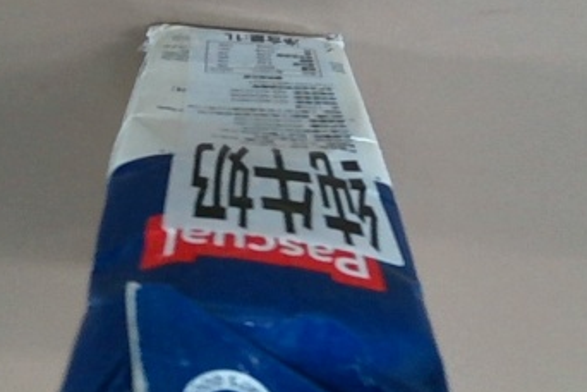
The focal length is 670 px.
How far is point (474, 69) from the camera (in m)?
0.264
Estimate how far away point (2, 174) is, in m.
0.280
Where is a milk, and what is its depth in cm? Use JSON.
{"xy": [253, 337], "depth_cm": 11.5}
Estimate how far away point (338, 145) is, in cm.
17.8
